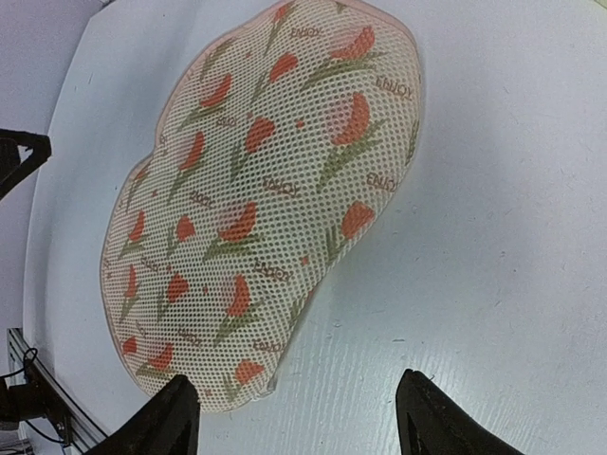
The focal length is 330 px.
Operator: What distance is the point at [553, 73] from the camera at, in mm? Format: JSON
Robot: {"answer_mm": 157}
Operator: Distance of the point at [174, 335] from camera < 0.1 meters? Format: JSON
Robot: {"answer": false}
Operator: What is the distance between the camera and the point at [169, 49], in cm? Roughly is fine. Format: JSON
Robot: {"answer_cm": 33}
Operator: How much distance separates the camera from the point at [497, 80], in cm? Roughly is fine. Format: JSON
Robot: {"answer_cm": 18}
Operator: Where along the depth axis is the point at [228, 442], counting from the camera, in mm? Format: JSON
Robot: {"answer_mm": 240}
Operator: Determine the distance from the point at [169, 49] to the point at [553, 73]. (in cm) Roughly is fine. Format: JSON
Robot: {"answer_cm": 39}
